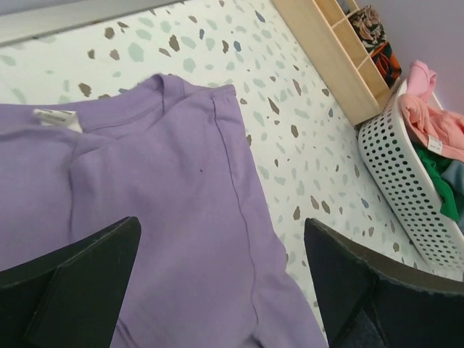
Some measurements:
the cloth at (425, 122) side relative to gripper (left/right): Right.
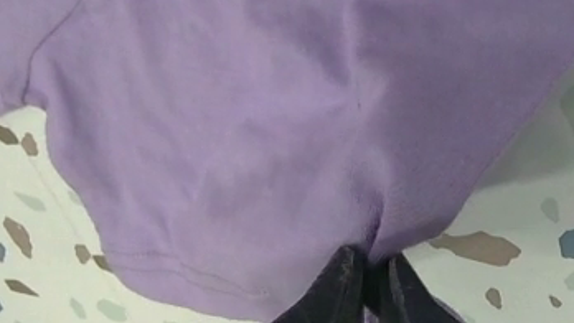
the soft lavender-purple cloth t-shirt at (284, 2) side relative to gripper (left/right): Left.
